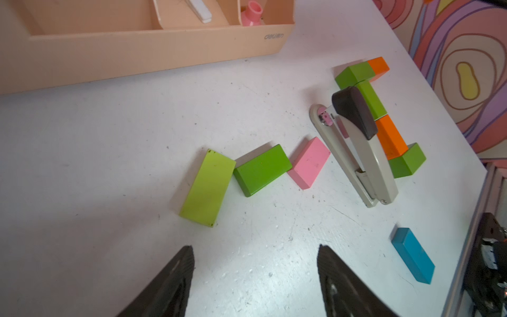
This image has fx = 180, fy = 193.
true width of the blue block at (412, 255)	3.0 centimeters.
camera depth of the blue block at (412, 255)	22.4 centimeters.
